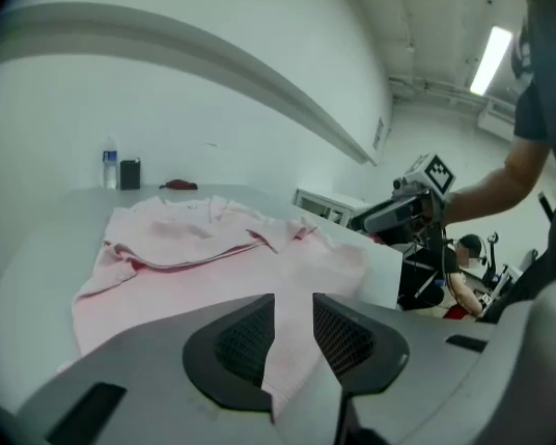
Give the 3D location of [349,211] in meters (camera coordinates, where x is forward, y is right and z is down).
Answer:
(1.176, 0.570, -0.092)

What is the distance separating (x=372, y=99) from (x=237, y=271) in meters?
2.638

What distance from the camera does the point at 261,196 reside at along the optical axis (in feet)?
2.854

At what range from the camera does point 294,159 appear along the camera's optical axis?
1.297m

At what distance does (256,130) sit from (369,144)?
2.035 meters

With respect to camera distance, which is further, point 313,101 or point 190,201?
point 313,101

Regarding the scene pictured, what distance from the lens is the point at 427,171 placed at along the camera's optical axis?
0.558 ft

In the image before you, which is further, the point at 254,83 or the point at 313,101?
the point at 313,101

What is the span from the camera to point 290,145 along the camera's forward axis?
1.202 m

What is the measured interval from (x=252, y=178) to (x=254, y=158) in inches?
5.81

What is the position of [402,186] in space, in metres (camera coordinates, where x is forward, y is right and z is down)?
(0.230, 0.226, -0.066)

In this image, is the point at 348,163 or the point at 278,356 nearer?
the point at 278,356

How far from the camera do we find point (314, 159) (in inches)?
58.97

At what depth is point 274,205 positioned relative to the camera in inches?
29.68

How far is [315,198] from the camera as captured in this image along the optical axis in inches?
54.25

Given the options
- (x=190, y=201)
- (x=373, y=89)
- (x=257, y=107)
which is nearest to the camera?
(x=190, y=201)

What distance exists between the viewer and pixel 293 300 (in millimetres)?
230

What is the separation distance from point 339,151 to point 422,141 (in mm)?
2226

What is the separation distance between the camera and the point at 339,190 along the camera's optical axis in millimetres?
2208

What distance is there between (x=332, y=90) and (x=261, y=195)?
1101 millimetres

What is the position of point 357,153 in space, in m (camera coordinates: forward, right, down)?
(2.160, 1.242, -1.106)

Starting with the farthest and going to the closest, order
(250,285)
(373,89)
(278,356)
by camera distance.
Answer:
(373,89) → (250,285) → (278,356)

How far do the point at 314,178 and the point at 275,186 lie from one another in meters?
0.575
